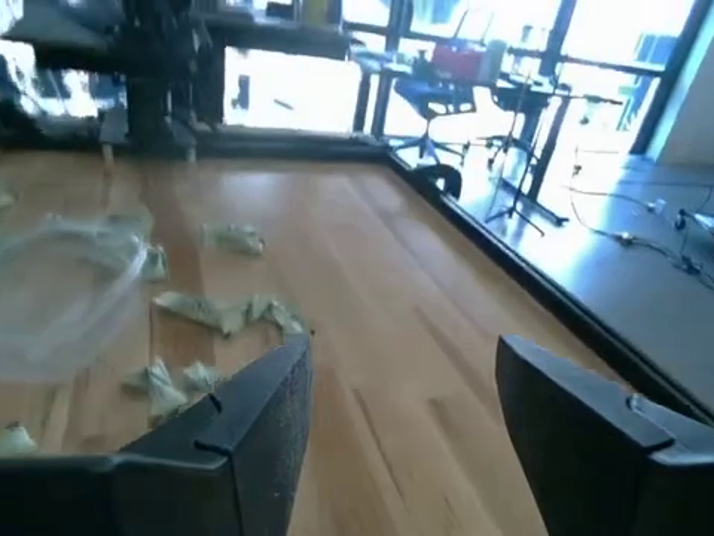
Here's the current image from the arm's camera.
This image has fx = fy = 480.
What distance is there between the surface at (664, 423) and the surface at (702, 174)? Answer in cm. 538.4
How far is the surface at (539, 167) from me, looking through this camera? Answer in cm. 308.6
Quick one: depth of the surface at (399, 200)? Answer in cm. 68.3
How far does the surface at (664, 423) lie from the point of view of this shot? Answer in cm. 6.4
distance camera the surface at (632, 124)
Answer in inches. 165.9
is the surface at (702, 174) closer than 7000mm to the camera Yes.
